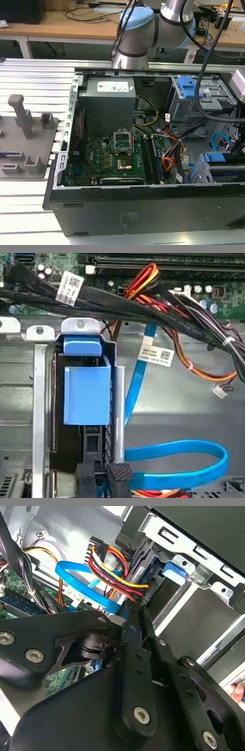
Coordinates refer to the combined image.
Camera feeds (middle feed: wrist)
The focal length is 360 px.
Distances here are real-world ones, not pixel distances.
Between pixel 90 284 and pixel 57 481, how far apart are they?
0.18 metres

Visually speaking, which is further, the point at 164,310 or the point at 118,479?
the point at 164,310

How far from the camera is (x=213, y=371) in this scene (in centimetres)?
32.7

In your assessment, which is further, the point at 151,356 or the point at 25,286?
the point at 151,356

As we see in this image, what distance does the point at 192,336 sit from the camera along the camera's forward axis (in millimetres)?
259

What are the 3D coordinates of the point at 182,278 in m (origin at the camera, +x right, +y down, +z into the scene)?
(0.049, -0.080, 0.300)

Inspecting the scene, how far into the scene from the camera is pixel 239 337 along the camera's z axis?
0.29 meters

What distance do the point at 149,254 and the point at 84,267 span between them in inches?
2.10

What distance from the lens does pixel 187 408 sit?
1.104 ft

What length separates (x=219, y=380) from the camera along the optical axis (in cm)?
31.3

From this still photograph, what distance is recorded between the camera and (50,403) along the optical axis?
0.540ft

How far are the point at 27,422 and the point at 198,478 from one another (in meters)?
0.17

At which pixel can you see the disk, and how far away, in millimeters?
[88,393], 162 millimeters

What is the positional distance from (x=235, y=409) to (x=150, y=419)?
0.08 m

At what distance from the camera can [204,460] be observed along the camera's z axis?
345 millimetres

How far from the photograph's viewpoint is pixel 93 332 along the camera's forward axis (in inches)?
6.24

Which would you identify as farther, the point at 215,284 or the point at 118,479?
the point at 215,284

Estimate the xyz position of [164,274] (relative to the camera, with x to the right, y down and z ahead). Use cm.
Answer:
(3.4, -8.2, 29.3)
